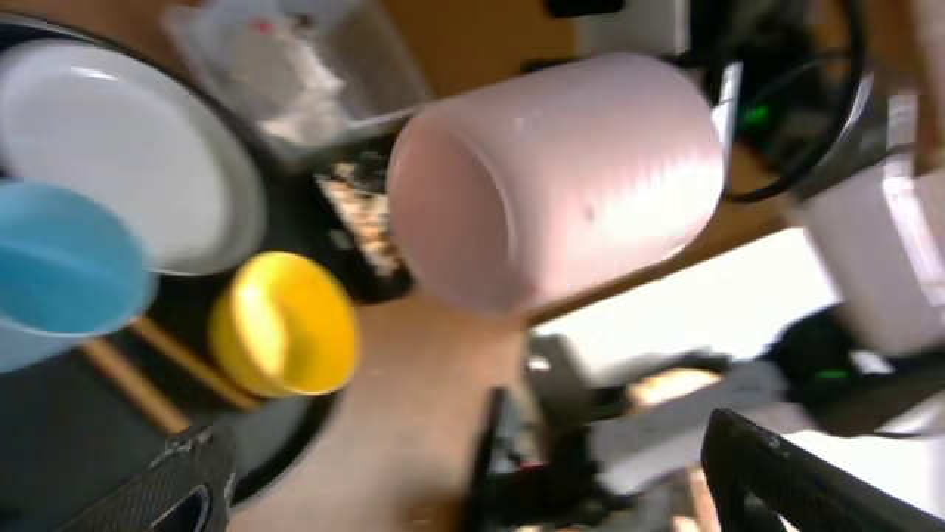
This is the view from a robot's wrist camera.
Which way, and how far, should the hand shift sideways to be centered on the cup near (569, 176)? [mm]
About 25 mm to the right, I think.
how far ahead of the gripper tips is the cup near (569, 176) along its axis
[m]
About 0.048 m along the axis.
